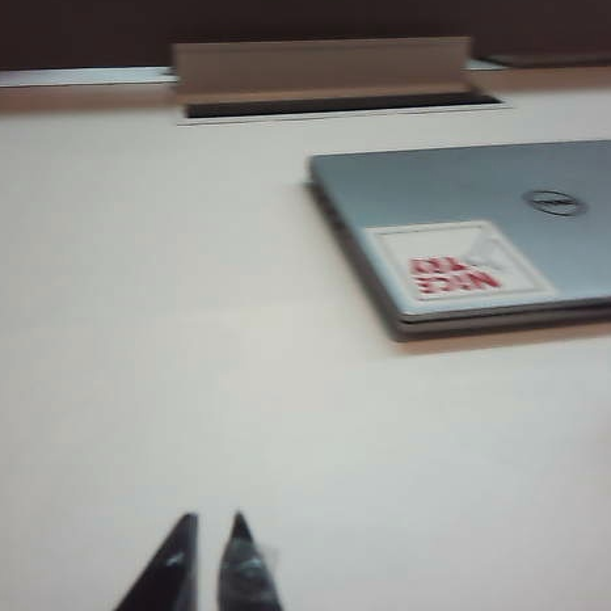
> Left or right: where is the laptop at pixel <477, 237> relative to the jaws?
right
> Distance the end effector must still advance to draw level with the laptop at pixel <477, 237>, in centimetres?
30.5
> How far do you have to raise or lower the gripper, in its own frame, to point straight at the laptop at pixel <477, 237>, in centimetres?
down by 7.9
